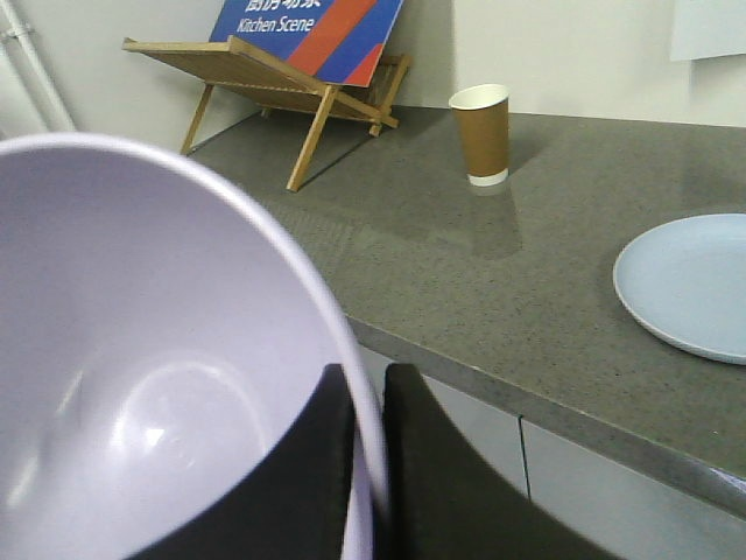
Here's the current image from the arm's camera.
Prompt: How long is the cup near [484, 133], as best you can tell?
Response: 15.3 cm

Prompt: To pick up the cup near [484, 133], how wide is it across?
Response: 7.2 cm

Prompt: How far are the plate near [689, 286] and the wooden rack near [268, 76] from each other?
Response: 75.7 cm

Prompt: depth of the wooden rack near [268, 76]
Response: 102.7 cm

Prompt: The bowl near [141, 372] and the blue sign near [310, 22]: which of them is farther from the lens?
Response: The blue sign

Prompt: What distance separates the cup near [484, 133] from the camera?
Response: 83.7 cm

